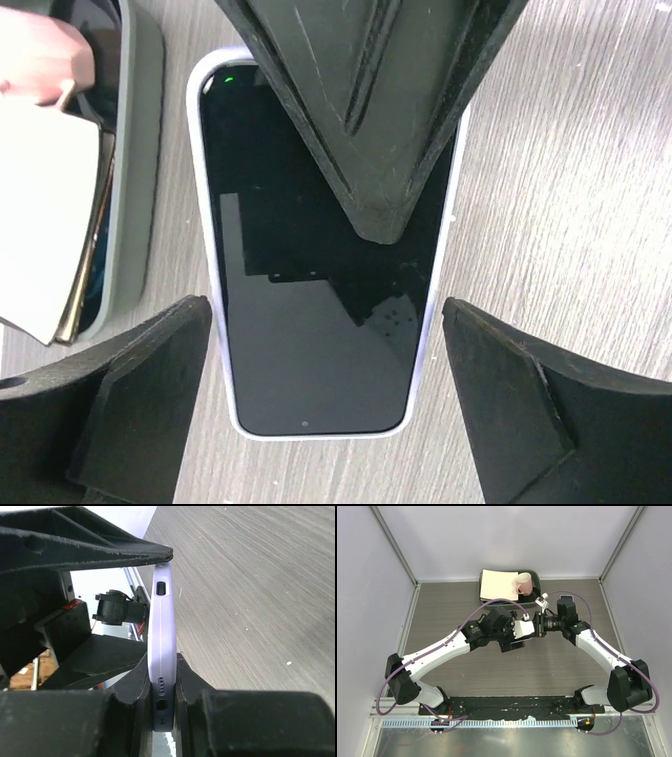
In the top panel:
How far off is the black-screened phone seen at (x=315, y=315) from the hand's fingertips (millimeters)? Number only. 8
